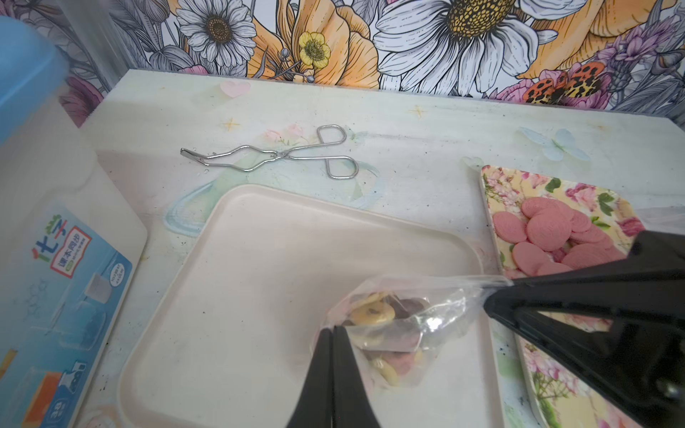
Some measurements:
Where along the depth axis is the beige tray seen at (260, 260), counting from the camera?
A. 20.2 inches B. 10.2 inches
B
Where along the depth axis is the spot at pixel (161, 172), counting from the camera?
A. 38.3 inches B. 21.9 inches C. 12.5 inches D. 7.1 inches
C
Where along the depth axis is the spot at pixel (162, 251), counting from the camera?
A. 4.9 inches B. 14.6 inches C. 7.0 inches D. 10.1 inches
D
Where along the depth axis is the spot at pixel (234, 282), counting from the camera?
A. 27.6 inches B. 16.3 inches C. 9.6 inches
C
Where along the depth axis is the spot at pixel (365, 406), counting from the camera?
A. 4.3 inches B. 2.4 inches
B
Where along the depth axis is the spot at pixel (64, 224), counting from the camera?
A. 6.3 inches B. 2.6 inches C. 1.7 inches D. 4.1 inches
A
